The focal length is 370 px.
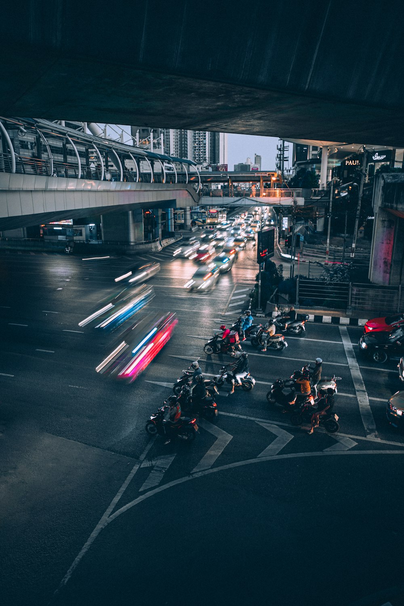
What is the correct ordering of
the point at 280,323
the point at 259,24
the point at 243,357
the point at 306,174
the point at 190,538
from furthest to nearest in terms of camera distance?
the point at 306,174 > the point at 280,323 > the point at 243,357 > the point at 190,538 > the point at 259,24

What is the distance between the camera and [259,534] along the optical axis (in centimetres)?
807

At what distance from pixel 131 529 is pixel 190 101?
923cm

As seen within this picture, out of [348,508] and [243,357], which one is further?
[243,357]

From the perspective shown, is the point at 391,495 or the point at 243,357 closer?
the point at 391,495

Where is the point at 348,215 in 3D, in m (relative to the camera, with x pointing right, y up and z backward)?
(18.88, 11.19, -48.03)

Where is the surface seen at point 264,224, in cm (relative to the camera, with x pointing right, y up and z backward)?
(1241, 1555, -7431)

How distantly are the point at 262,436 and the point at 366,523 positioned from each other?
3.74 m

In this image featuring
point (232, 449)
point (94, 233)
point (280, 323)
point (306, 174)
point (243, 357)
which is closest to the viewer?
point (232, 449)

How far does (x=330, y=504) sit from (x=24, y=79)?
10.7 metres

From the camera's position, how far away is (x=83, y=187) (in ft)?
83.7

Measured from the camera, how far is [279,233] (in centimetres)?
6091

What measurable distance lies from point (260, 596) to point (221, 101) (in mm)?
9471

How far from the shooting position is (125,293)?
93.2ft

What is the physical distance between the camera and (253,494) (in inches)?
361

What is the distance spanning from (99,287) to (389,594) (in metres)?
27.0

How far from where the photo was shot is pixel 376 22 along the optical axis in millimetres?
6453

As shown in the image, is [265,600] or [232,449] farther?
[232,449]

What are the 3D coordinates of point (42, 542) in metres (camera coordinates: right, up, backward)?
(-3.39, -5.11, -7.96)

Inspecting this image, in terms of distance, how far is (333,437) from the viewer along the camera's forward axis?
11.5 m

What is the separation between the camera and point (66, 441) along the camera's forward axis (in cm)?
1134

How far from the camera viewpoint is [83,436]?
455 inches

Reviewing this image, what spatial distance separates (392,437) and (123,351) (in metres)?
11.6
